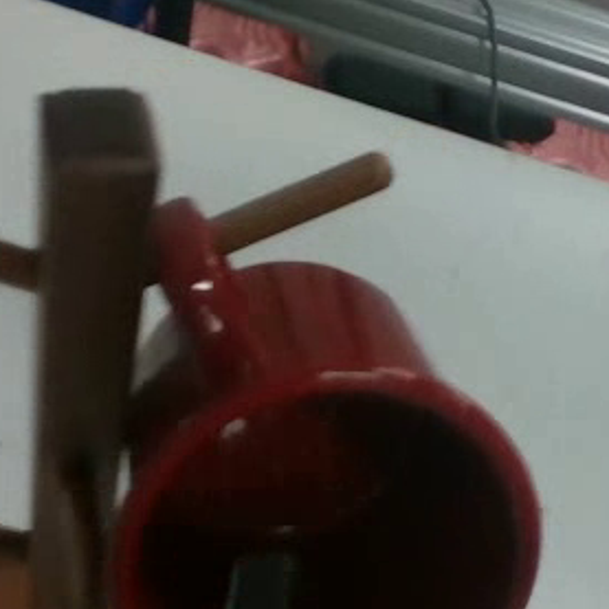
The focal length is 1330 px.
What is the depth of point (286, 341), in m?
0.306
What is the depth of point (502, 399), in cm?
66.2
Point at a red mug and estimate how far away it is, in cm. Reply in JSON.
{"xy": [297, 427], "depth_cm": 38.7}
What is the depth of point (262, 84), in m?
0.767
